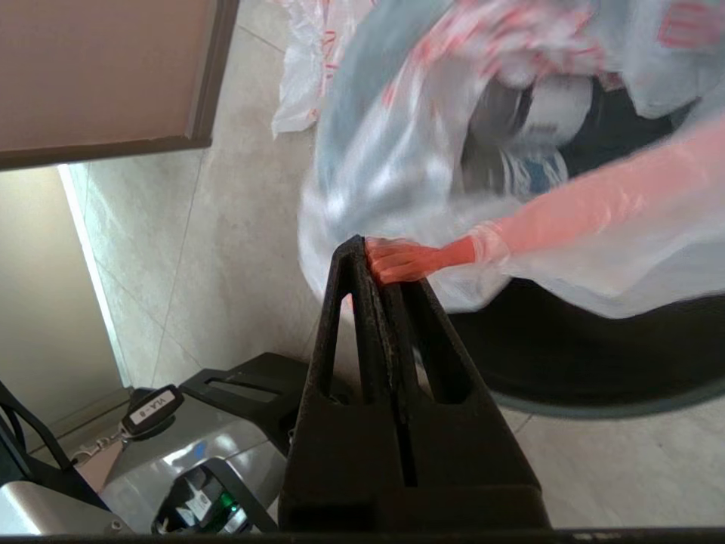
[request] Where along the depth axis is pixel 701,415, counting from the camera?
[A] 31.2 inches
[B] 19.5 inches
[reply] B
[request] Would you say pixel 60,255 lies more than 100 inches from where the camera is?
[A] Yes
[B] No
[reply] B
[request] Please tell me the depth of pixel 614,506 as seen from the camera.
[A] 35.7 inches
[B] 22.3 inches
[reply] B
